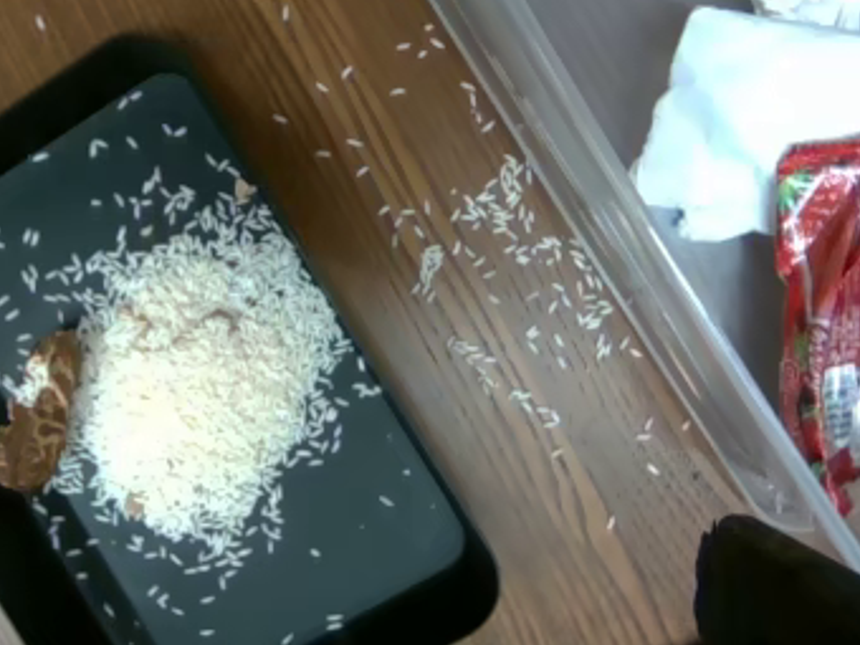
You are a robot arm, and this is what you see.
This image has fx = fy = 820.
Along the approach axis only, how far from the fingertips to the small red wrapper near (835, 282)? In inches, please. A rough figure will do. Looks like 8 in.
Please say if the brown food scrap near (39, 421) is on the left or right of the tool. Should be left.
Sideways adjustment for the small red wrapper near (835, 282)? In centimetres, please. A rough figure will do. Estimate: 19 cm right.
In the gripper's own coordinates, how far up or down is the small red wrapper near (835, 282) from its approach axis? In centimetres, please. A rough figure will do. The gripper's vertical error to the small red wrapper near (835, 282), expressed in its own frame, is 7 cm down.
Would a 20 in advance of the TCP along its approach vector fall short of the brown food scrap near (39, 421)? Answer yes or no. No.
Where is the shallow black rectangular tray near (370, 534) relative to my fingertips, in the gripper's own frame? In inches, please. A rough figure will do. Move 1 in right, 8 in down and 8 in forward.
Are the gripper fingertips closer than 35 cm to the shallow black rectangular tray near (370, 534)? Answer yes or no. Yes.
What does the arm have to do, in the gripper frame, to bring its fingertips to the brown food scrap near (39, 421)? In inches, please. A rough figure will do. The fingertips will meet the brown food scrap near (39, 421) after a gripper-frame move of 5 in left, 6 in down and 8 in forward.
